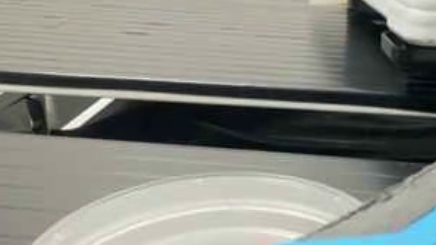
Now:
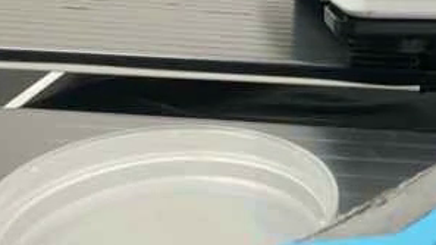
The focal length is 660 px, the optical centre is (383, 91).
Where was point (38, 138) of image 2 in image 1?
[93, 170]
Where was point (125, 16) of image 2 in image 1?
[181, 41]
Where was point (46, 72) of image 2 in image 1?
[103, 98]
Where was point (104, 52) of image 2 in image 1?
[161, 78]
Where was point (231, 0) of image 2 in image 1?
[285, 24]
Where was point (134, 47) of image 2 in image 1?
[189, 74]
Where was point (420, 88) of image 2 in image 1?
out of view
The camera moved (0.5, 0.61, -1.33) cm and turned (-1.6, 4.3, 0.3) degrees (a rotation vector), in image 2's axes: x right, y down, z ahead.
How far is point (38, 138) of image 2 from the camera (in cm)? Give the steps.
Same point in image 1: (93, 170)
Lens distortion: small
Corrected for the turn = (93, 170) rotated by (1.6, -4.3, -0.3) degrees = (33, 156)
Shift in y = 156 - 138 = 18 px
Pixels from centre = 156 - 91 = 65 px
Depth = (focal length × move down - pixels from centre × move ahead) / shift = (660 × 0.61 - 65 × (-1.33)) / 18 = (402.6 - (-86.45)) / 18 = 489.05 / 18 = 27.2 cm
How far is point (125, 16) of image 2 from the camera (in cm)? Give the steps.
Same point in image 1: (181, 41)
Lens distortion: small
Corrected for the turn = (181, 41) rotated by (1.6, -4.3, -0.3) degrees = (125, 22)
Shift in y = 22 - 16 = 6 px, too small to triangulate
Depth ≈ 48.5 cm
